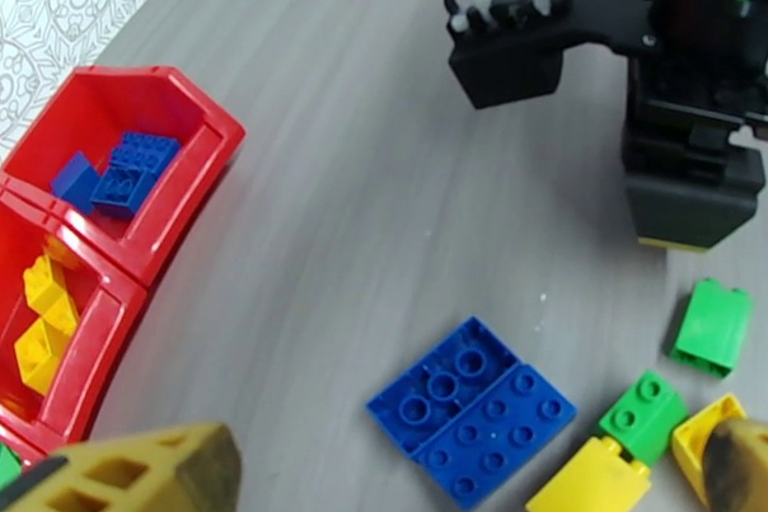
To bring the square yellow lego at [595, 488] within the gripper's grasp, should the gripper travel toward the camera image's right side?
Yes

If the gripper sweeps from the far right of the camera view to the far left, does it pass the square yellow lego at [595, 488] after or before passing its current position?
Before

